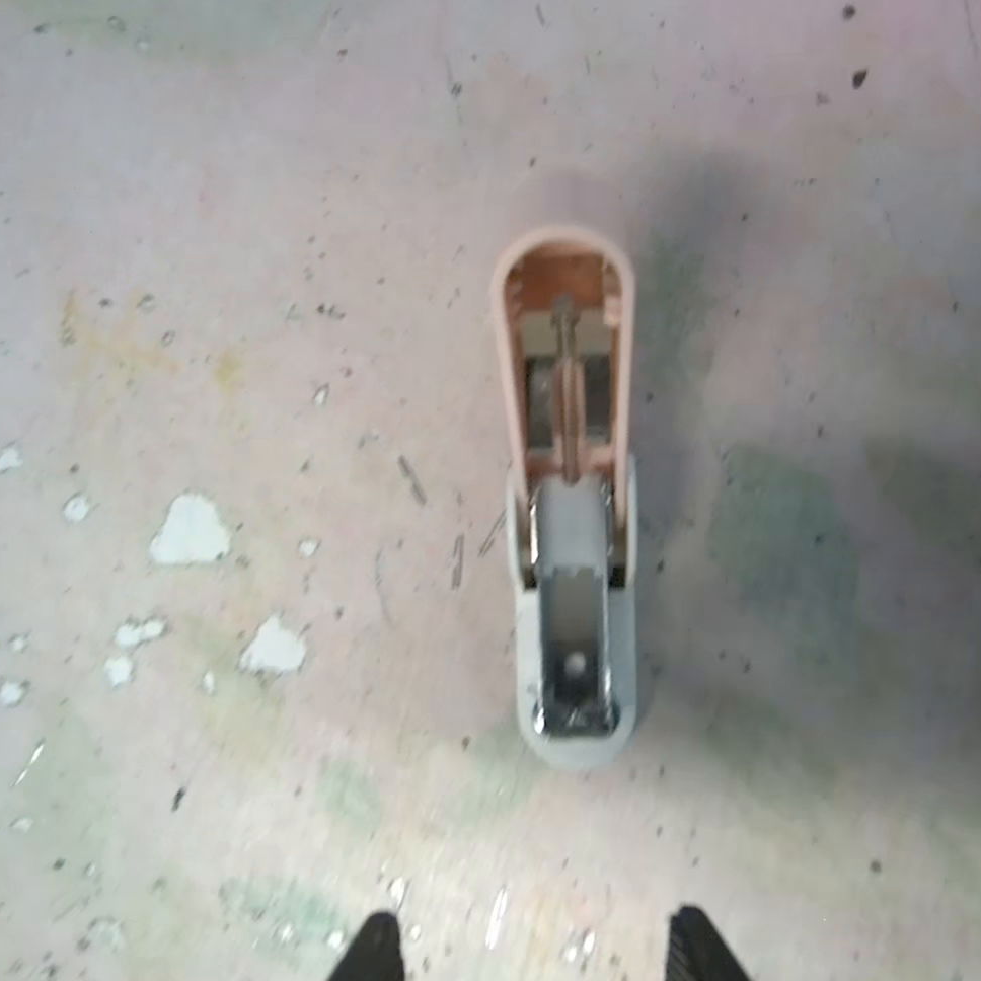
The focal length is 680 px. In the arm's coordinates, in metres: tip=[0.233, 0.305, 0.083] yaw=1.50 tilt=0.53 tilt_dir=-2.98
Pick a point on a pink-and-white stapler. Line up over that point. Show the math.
Pink-and-white stapler: pixel (573, 595)
Where the gripper would land: (559, 793)
Gap right in the picture ≈ 0.004 m
Gap up in the picture ≈ 0.044 m
Picture right, in the arm's axes = (cos(yaw), sin(yaw)) = (cos(1.50), sin(1.50)) = (0.071, 0.997)
Picture up, in the arm's axes = (-sin(yaw), cos(yaw)) = (-0.997, 0.071)
Move = gap right × picture right + gap up × picture up = 0.004 × (0.071, 0.997) + 0.044 × (-0.997, 0.071) = (-0.044, 0.007) m
Goal = tip + move = (0.233, 0.305) + (-0.044, 0.007) = (0.189, 0.312) m
Distance to move = √((-0.044)² + 0.007²) = 0.045 m
Lined up already (within 0.02 m)? 0.045 ≥ 0.02, so no
